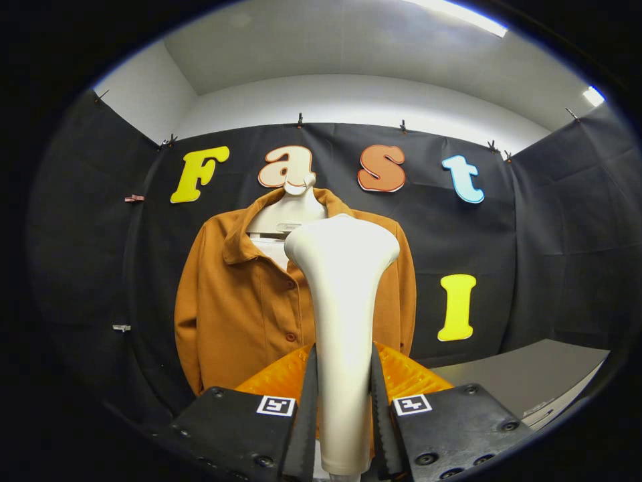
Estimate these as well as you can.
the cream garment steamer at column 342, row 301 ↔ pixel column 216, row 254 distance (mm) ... 324
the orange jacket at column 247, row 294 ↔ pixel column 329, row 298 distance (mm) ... 268
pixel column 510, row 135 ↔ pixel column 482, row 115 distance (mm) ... 286
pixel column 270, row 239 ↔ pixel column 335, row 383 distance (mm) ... 307
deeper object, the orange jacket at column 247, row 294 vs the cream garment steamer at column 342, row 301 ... orange jacket
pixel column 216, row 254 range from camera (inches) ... 14.5
